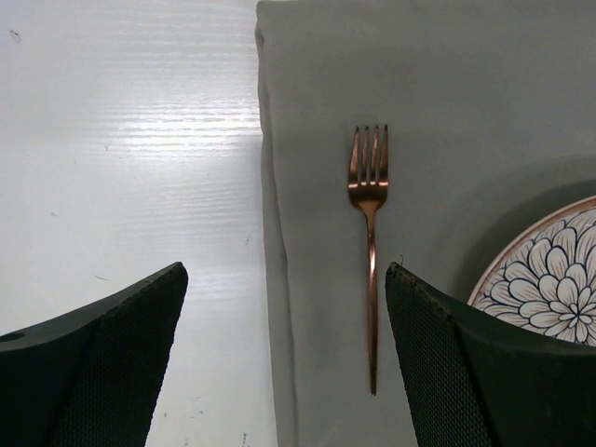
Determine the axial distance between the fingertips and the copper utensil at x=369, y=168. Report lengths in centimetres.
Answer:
10.3 cm.
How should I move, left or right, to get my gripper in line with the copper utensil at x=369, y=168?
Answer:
Right.
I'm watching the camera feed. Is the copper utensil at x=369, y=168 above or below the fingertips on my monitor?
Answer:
Above.
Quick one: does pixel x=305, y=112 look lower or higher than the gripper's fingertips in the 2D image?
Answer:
Higher.
